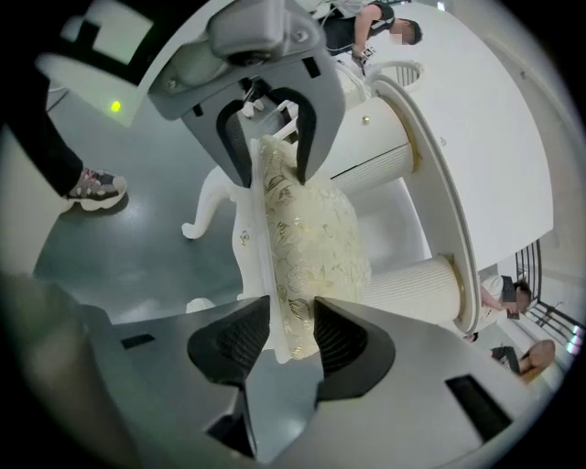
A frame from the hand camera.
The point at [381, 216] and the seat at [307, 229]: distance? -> 38.0 inches.
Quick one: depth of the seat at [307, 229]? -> 4.8 inches.
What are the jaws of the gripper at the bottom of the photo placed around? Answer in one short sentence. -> The jaws are around one end of a cushioned stool with a floral pattern.
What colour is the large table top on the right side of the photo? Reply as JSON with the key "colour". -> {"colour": "white"}
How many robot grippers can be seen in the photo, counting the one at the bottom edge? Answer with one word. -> Two
